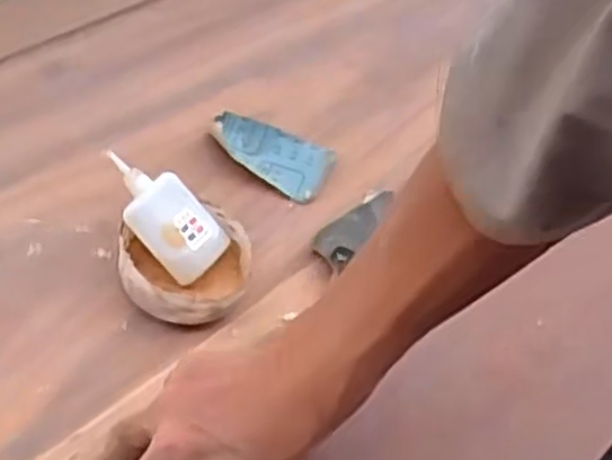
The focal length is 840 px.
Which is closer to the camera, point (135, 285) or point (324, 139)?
point (135, 285)

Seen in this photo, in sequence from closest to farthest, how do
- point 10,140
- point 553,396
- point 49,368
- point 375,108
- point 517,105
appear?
point 517,105 < point 49,368 < point 553,396 < point 10,140 < point 375,108

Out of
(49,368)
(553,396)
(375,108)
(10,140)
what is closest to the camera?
(49,368)

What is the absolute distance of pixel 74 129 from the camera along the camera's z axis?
28.44 inches

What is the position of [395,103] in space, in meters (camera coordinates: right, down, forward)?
(0.082, -0.117, 0.766)

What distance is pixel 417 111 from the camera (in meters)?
0.761

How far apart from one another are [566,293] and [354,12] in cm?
37.8

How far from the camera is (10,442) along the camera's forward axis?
0.521 m

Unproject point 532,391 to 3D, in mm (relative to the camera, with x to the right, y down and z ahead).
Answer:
(161, 114, 619)

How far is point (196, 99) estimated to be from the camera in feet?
2.506

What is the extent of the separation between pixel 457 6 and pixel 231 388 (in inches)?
22.05

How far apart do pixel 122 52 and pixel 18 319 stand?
31.6 cm

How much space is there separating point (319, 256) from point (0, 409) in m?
0.247

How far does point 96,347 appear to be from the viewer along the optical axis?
572 millimetres

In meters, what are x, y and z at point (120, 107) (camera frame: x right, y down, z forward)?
(-0.169, -0.111, 0.746)

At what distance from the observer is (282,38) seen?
2.700 ft

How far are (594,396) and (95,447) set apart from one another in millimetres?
352

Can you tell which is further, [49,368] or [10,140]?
[10,140]

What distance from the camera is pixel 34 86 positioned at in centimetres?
74.6

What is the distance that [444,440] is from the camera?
0.575 meters

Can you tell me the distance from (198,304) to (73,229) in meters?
0.132

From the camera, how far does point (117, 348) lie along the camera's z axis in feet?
1.882
